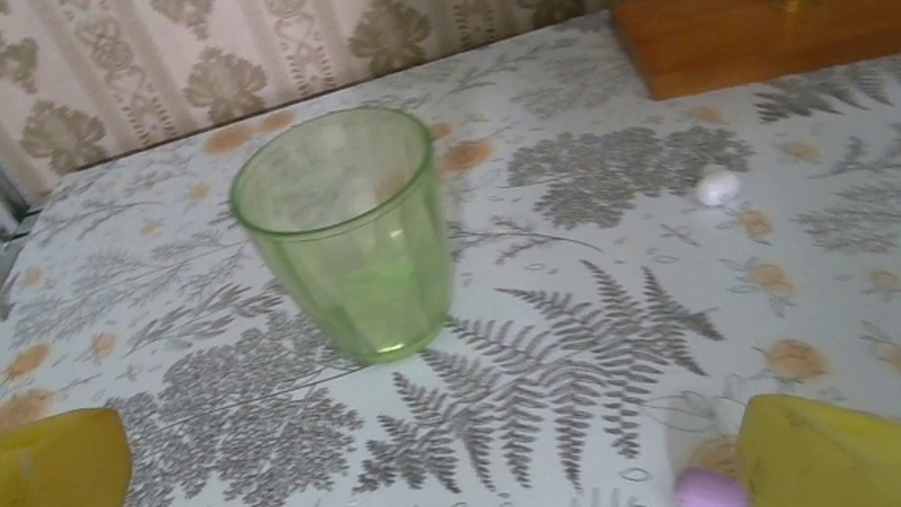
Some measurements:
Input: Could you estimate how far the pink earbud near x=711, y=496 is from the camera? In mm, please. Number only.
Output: 189
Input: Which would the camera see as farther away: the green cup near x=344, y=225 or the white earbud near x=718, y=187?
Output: white earbud
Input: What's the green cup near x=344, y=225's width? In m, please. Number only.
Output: 0.072
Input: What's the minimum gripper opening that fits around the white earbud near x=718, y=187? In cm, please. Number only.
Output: 1.8
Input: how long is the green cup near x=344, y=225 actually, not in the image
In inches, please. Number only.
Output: 4.4
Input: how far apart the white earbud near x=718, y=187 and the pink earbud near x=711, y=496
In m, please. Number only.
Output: 0.156
